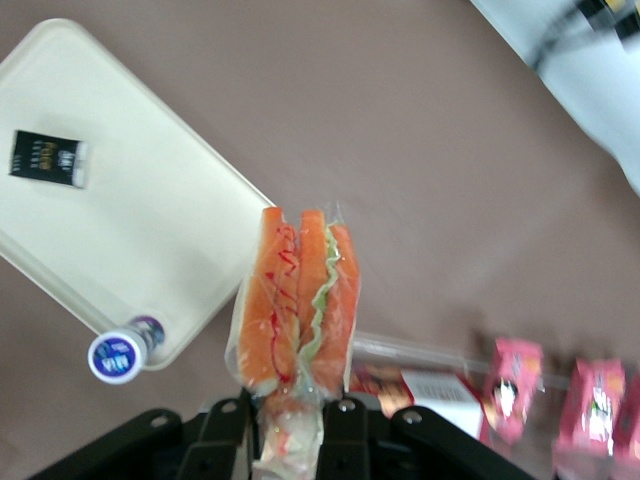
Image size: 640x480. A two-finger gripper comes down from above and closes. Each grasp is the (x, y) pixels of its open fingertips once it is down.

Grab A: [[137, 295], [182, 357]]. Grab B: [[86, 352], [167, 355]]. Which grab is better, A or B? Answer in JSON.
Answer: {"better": "B", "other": "misses"}

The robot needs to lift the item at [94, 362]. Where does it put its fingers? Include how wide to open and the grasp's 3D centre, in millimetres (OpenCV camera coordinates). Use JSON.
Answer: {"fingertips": [[104, 322], [148, 375]], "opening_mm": 78, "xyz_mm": [-225, 123, 435]}

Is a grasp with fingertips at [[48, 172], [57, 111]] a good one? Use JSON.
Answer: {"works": false, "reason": "finger_hits_object"}

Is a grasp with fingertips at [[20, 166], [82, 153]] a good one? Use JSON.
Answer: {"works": false, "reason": "finger_hits_object"}

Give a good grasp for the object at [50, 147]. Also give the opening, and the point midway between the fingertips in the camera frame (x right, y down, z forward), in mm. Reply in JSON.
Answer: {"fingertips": [[50, 191], [59, 129]], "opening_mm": 75, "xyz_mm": [-328, -98, 465]}

